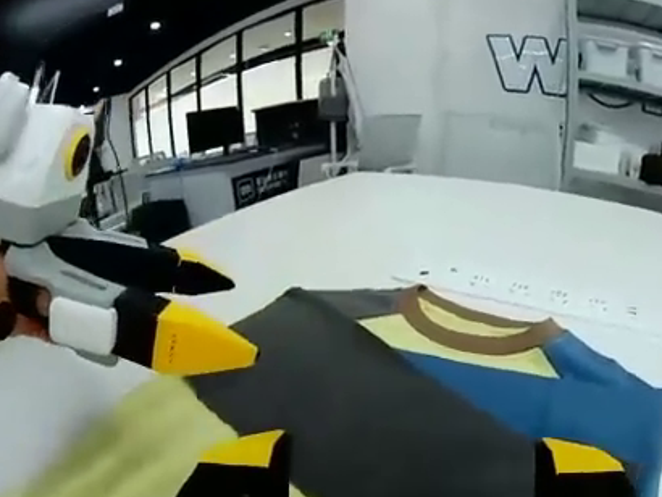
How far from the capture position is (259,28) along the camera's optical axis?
361.8cm

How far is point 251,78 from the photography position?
394.2 centimetres

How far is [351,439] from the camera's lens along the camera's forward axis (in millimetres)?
164

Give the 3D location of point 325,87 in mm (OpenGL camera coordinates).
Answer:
(-88, 1218, -2396)

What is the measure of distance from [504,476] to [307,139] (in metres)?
2.571

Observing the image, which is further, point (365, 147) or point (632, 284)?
point (365, 147)

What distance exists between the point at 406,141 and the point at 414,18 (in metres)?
0.973

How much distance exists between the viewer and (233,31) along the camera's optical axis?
3787mm

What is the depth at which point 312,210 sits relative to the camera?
0.644 metres

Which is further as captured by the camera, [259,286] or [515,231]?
[515,231]

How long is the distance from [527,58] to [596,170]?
1044 millimetres

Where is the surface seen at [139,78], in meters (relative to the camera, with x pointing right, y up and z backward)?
(-3.776, 3.271, -5.178)

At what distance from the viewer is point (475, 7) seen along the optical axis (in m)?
1.891

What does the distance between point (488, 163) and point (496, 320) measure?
0.994 metres

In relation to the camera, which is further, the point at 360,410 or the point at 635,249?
the point at 635,249

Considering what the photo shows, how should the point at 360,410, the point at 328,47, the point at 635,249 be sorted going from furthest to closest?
1. the point at 328,47
2. the point at 635,249
3. the point at 360,410

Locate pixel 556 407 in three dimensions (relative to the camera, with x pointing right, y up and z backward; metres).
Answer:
(0.129, -0.092, -0.152)

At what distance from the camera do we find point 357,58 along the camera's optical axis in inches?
90.62

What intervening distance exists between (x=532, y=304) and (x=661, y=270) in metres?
0.248

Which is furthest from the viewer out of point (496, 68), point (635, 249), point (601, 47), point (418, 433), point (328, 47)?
point (328, 47)

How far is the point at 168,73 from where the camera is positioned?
16.270 ft

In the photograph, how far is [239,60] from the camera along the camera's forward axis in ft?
12.995

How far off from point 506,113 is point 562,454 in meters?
2.527
